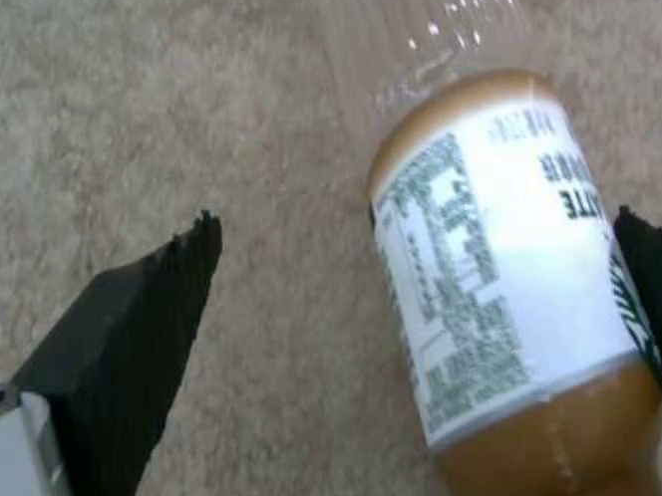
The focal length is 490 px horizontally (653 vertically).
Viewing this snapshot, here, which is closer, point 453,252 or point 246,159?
point 453,252

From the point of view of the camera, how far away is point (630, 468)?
88 mm

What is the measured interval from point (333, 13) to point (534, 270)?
0.11 metres

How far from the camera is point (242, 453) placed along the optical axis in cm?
13.5

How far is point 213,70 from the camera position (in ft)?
0.58

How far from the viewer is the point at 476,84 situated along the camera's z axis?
10.9 cm

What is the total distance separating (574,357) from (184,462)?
0.333 feet

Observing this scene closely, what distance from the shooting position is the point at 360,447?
13.1cm

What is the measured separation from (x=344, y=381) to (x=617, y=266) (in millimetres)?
74

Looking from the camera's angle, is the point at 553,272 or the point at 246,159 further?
the point at 246,159

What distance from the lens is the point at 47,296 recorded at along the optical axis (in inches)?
6.15

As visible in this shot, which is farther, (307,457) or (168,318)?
(307,457)

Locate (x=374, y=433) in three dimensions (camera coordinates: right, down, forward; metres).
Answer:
(0.012, 0.038, 0.131)

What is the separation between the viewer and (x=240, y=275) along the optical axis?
151 millimetres

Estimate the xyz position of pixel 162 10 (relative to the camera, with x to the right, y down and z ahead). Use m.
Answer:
(-0.062, -0.067, 0.187)

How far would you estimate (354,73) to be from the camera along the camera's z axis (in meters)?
0.17

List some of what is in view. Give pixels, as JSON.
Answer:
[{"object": "clear bottle", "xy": [501, 274]}]

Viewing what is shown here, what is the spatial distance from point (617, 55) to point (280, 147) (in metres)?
0.12
